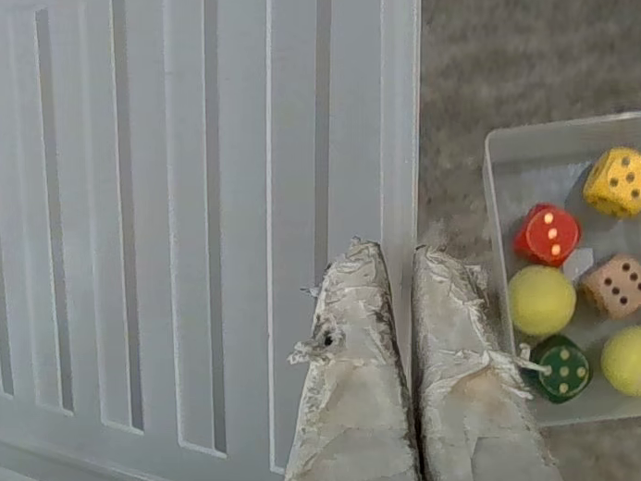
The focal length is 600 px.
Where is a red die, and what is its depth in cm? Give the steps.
Pixel: (546, 234)
Edge pixels: (533, 262), (563, 209)
Span in the image = sqrt((563 - 533)^2 + (262 - 209)^2) = 61 px
Physical span ≈ 5.6 cm
Distance = focal length * physical span / span in the image = 600 * 5.6 / 61 = 55.1 cm
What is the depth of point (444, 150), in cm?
61.6
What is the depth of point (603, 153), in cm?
58.1
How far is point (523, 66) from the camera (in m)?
0.61
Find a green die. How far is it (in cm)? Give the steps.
Pixel: (561, 368)
Edge pixels: (533, 347), (580, 393)
Span in the image = sqrt((580 - 533)^2 + (393 - 347)^2) = 66 px
Physical span ≈ 5.8 cm
Distance = focal length * physical span / span in the image = 600 * 5.8 / 66 = 52.7 cm
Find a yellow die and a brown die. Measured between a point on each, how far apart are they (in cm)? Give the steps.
Yellow die: pixel (621, 181), depth ≈ 55.0 cm
Brown die: pixel (616, 287), depth ≈ 55.2 cm
Offset across the image ≈ 9.7 cm
Depth offset = 55.2 - 55.0 = 0.2 cm
Distance = sqrt(offset across the image^2 + depth offset^2) = sqrt(9.7^2 + 0.2^2) = 9.7 cm
